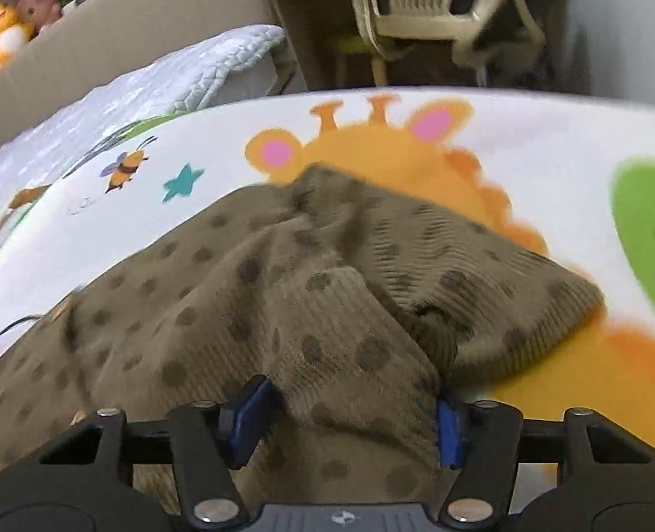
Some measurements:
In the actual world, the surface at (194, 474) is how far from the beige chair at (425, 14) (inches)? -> I get 40.3 inches.
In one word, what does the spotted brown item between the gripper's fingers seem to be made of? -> Fabric
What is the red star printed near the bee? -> The star is teal, not red.
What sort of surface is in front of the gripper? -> It is a white surface printed with colourful cartoon pictures, including an orange animal and a bee.
